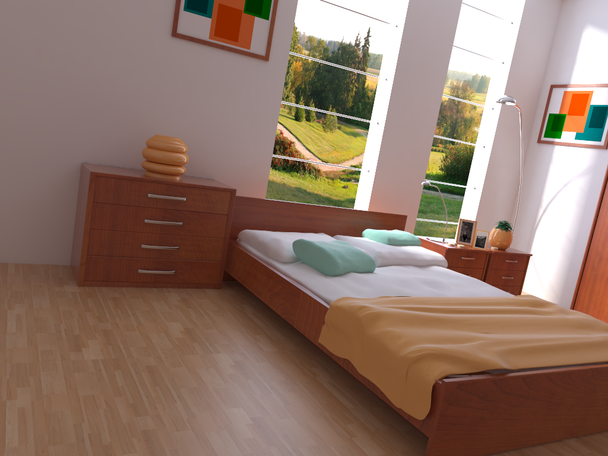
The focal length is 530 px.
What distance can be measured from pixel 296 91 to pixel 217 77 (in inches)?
104

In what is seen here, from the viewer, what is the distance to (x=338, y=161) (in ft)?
20.4

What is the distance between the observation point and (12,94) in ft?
9.28

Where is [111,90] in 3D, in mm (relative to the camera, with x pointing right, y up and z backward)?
(-1114, 797, -3055)

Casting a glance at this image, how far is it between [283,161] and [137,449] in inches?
184

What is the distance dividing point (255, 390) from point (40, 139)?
194cm

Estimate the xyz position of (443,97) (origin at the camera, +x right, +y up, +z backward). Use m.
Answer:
(1.68, 1.58, -6.37)

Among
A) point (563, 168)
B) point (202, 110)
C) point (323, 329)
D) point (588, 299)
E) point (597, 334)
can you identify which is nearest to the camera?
point (323, 329)

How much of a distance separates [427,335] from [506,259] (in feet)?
7.47

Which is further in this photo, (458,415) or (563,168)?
(563,168)

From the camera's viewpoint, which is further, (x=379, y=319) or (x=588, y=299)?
(x=588, y=299)

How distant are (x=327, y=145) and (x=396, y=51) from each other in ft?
7.38

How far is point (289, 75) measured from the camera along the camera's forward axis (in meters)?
5.80

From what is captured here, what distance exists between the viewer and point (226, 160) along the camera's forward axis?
3.48 m

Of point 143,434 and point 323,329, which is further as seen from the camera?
point 323,329

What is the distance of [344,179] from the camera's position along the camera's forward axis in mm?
6290

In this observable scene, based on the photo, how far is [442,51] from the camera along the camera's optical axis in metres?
4.13

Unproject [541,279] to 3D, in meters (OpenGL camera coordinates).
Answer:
(2.08, -0.45, -4.61)

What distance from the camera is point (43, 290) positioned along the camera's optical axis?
105 inches

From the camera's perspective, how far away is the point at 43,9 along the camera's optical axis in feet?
9.22

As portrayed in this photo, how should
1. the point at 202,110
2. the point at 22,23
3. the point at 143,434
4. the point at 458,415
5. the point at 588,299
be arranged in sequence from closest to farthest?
the point at 143,434 → the point at 458,415 → the point at 22,23 → the point at 202,110 → the point at 588,299

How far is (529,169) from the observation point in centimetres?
481

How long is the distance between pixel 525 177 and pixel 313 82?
251 centimetres
